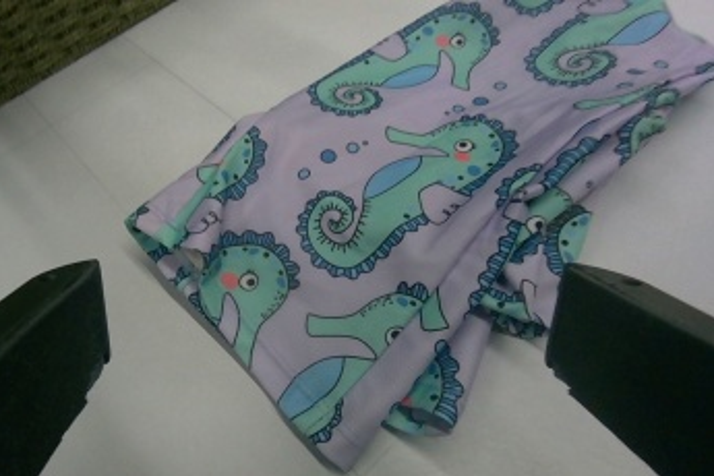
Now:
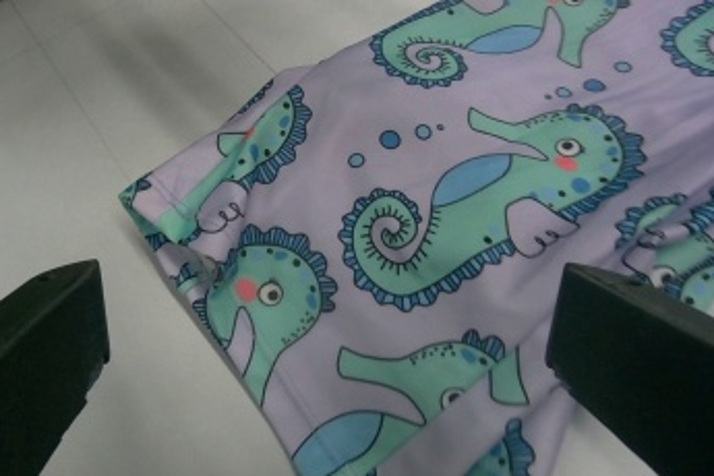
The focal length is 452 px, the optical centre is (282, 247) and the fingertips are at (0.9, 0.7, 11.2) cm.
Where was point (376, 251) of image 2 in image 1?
[326, 238]
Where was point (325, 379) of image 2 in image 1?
[298, 340]
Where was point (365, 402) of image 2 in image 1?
[330, 351]
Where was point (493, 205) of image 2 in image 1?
[410, 192]
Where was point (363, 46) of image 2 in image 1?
[302, 93]
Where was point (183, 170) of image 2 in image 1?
[172, 196]
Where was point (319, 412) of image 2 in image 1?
[295, 365]
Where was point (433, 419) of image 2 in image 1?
[382, 353]
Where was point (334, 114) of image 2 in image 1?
[284, 143]
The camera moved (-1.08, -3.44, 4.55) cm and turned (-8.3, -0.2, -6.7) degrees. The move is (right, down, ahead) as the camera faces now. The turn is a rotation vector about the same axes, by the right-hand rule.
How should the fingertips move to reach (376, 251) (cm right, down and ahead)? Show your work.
Match in image 1: (326, 238)
Lens distortion: small
Without the rotation = (326, 238) rotated by (8.3, 0.2, 6.7) degrees = (333, 177)
Shift in y = 177 - 251 = -74 px
Pixels from centre = 177 - 247 = -70 px
Depth = (focal length * move down - pixels from centre * move ahead) / shift = (452 * (-3.44) - (-70) * 4.55) / (-74) = (-1554.88 - (-318.5)) / (-74) = -1236.38 / (-74) = 16.7 cm
Right of the camera = (x - centre x) * depth / focal length = (376 - 282) * 16.7 / 452 = 3.5 cm
Down from the camera = (y - centre y) * depth / focal length = (251 - 247) * 16.7 / 452 = 0.1 cm
From the fingertips = (right, down, depth) - fingertips = (3.5, 0.1, 16.7) - (0.9, 0.7, 11.2) = (2.6, -0.6, 5.5) cm
Between the fingers? no
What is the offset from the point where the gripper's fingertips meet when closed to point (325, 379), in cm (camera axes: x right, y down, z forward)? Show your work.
Match in image 1: (298, 340)
Lens distortion: small
Without the rotation = (298, 340) rotated by (8.3, 0.2, 6.7) degrees = (292, 275)
Shift in y = 275 - 379 = -104 px
Pixels from centre = 275 - 247 = 28 px
Depth = (focal length * move down - pixels from centre * move ahead) / shift = (452 * (-3.44) - 28 * 4.55) / (-104) = (-1554.88 - 127.4) / (-104) = -1682.28 / (-104) = 16.2 cm
Right of the camera = (x - centre x) * depth / focal length = (325 - 282) * 16.2 / 452 = 1.5 cm
Down from the camera = (y - centre y) * depth / focal length = (379 - 247) * 16.2 / 452 = 4.7 cm
From the fingertips = (right, down, depth) - fingertips = (1.5, 4.7, 16.2) - (0.9, 0.7, 11.2) = (0.6, 4.0, 5.0) cm
Between the fingers? no
